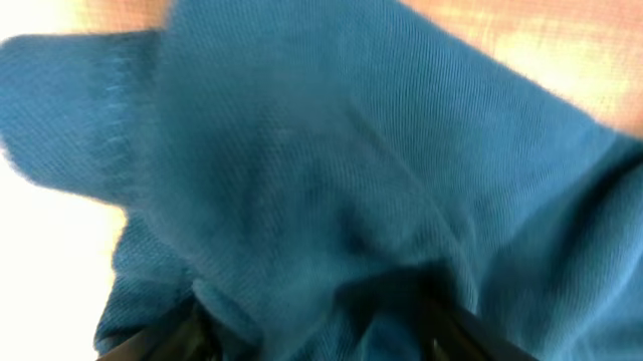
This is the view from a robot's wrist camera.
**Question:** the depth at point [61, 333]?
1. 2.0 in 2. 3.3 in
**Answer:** 2.

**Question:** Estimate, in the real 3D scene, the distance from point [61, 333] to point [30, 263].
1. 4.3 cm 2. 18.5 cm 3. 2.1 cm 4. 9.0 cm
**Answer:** 3.

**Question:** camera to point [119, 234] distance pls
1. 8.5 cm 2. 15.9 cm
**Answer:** 1.

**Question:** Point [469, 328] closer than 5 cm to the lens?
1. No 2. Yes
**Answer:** 1.

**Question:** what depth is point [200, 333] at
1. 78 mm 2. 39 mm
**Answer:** 1.

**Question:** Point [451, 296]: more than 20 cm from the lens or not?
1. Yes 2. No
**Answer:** 2.

